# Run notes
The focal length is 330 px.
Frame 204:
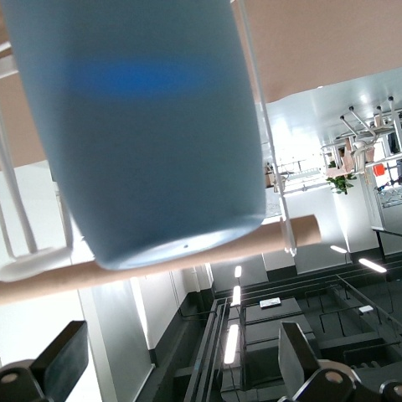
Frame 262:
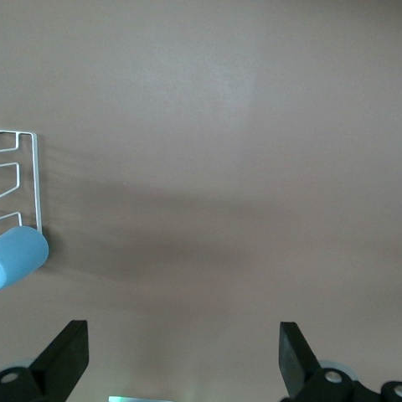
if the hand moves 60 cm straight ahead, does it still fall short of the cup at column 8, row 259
No.

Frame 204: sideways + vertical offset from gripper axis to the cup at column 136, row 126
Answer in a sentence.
Go 0.9 cm to the left and 9.0 cm up.

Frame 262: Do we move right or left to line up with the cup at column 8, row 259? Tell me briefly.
Left for the cup at column 8, row 259.

